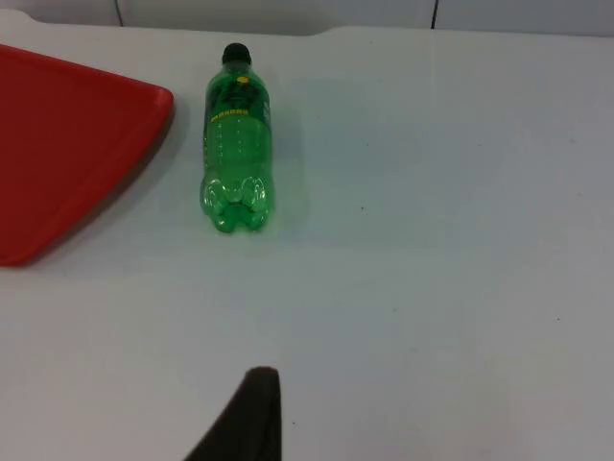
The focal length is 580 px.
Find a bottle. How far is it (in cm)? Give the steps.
Position in the image: (237, 182)
Edges: (203, 137), (271, 137)
Span in the image = 271 - 203 = 68 px
Physical span ≈ 6.0 cm
Depth = focal length * physical span / span in the image = 580 * 6.0 / 68 = 51.2 cm
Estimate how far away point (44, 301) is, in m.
0.469
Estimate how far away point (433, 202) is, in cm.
53.8
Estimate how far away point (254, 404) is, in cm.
9.6
